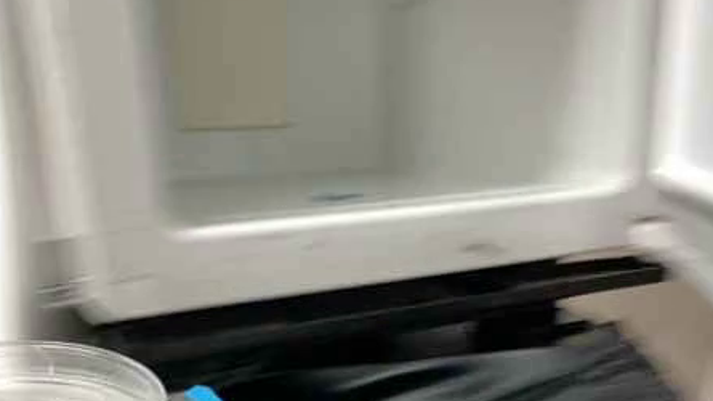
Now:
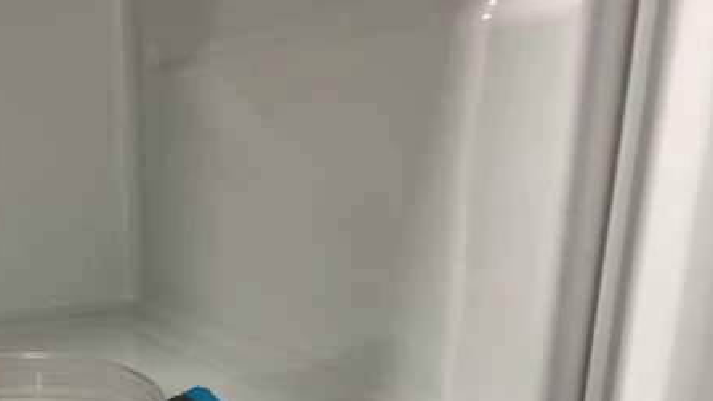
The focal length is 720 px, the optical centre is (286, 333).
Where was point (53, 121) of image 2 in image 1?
[336, 111]
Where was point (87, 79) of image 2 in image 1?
[357, 86]
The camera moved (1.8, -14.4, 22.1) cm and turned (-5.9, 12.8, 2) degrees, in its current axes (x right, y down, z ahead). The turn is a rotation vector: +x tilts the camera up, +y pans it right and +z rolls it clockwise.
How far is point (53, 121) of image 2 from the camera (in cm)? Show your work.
In image 1: (336, 111)
Lens distortion: small
Corrected for the turn = (336, 111) rotated by (5.9, -12.8, -2) degrees = (163, 25)
Shift in x = 163 - 53 = 110 px
Pixels from centre = 163 - 286 = -123 px
Depth = (focal length × move right - pixels from centre × move ahead) / shift = (720 × 1.8 - (-123) × 22.1) / 110 = (1296 - (-2718.3)) / 110 = 4014.3 / 110 = 36.5 cm
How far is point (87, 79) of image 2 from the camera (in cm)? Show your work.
In image 1: (357, 86)
Lens distortion: small
Corrected for the turn = (357, 86) rotated by (5.9, -12.8, -2) degrees = (184, -1)
Shift in x = 184 - 87 = 97 px
Pixels from centre = 184 - 286 = -102 px
Depth = (focal length × move right - pixels from centre × move ahead) / shift = (720 × 1.8 - (-102) × 22.1) / 97 = (1296 - (-2254.2)) / 97 = 3550.2 / 97 = 36.6 cm
